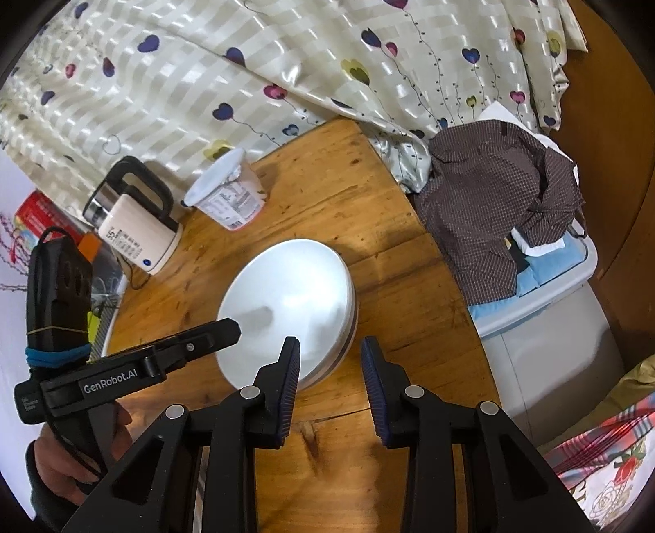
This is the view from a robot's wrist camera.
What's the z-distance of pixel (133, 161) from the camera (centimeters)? Approx. 34.7 cm
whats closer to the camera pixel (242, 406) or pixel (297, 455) Pixel (242, 406)
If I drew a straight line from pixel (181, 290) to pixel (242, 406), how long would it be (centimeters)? Approx. 37.4 cm
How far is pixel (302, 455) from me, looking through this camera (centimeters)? Approx. 15.8 cm
